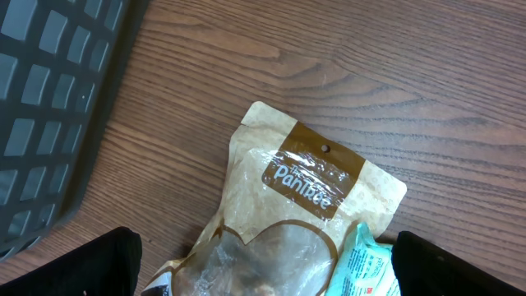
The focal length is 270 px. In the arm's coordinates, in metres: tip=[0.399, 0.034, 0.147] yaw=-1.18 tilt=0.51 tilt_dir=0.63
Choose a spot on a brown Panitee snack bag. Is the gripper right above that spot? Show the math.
Brown Panitee snack bag: pixel (306, 189)
Going straight down, the gripper lands at: (282, 195)
Error right in the picture ≈ 0.019 m
Error up in the picture ≈ 0.005 m
Picture right, in the arm's axes = (cos(yaw), sin(yaw)) = (cos(-1.18), sin(-1.18)) = (0.381, -0.925)
Picture up, in the arm's axes = (-sin(yaw), cos(yaw)) = (0.925, 0.381)
Move = error right * picture right + error up * picture up = 0.019 * (0.381, -0.925) + 0.005 * (0.925, 0.381) = (0.012, -0.016) m
Goal = tip + move = (0.399, 0.034) + (0.012, -0.016) = (0.411, 0.018) m
Length of the move = sqrt(0.012^2 + (-0.016)^2) = 0.02000 m
Lined up (within 0.02 m)? 0.02000 >= 0.02, so no
